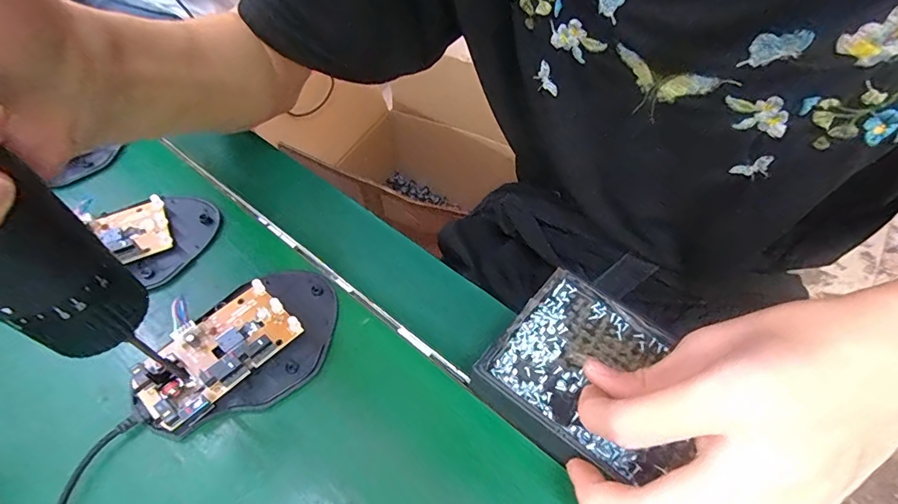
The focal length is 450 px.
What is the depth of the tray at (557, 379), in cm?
23.9
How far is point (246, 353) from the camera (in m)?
0.24
